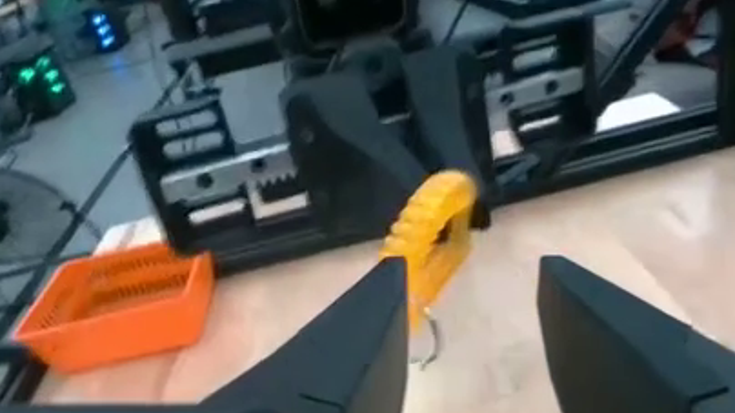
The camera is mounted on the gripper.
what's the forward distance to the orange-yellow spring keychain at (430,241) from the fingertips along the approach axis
3.0cm
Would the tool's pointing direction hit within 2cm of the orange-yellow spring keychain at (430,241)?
yes
